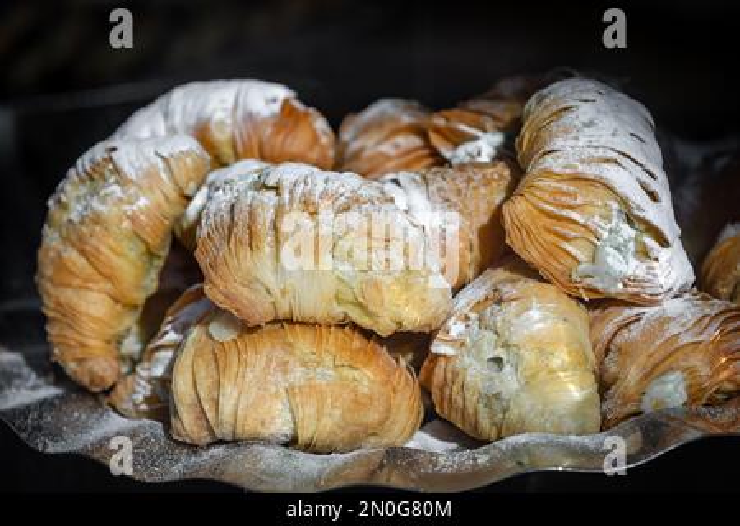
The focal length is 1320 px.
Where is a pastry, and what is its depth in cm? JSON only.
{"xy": [318, 252], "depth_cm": 44.5}
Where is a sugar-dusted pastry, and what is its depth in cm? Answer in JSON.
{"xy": [112, 249], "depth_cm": 51.0}
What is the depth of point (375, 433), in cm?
46.0
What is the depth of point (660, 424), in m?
0.428
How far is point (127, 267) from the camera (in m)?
0.514
